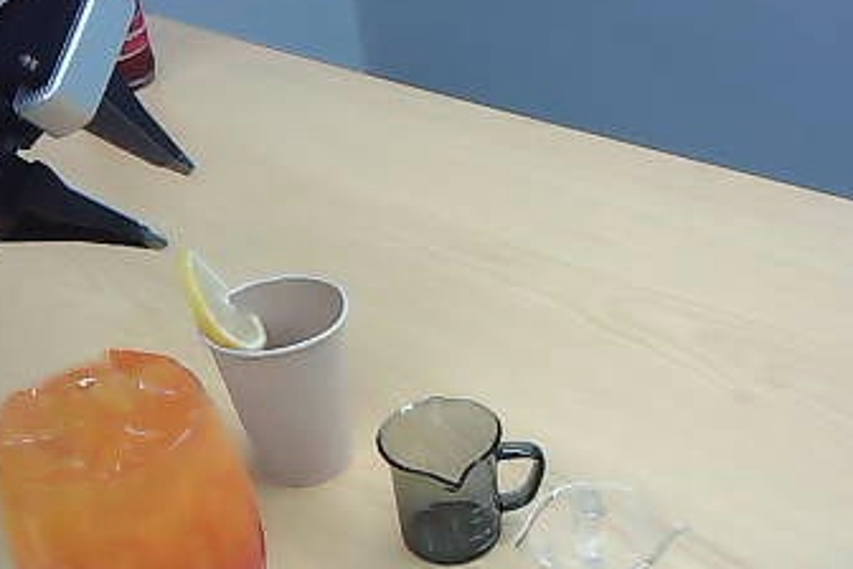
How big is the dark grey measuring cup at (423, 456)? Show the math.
True span ≈ 7.2 cm
Endpoints: (383, 423), (499, 519)
Span in the image = √((499 - 383)² + (519 - 423)²) = 151 px
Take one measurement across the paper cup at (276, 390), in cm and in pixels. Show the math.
True span ≈ 11.1 cm
Endpoints: (274, 278), (278, 483)
Span in the image = √((278 - 274)² + (483 - 278)²) = 205 px
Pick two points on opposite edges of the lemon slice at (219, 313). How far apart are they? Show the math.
True span ≈ 5.0 cm
Endpoints: (182, 274), (252, 348)
Span in the image = √((252 - 182)² + (348 - 274)²) = 102 px
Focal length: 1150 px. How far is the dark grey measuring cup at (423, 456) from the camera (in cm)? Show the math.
Distance = focal length · true span / span in the image = 1150 · 7.2 / 151 = 54.8 cm
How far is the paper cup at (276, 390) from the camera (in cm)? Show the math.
Distance = focal length · true span / span in the image = 1150 · 11.1 / 205 = 62.3 cm
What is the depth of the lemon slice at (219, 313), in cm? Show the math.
Distance = focal length · true span / span in the image = 1150 · 5.0 / 102 = 56.4 cm
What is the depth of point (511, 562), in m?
0.559
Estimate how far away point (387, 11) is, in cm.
208.6
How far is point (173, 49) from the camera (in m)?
1.216
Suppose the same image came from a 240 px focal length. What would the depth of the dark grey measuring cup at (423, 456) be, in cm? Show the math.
Distance = focal length · true span / span in the image = 240 · 7.2 / 151 = 11.4 cm
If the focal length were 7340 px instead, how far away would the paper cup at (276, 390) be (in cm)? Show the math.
Distance = focal length · true span / span in the image = 7340 · 11.1 / 205 = 397.4 cm
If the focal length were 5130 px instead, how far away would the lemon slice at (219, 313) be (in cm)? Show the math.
Distance = focal length · true span / span in the image = 5130 · 5.0 / 102 = 251.5 cm
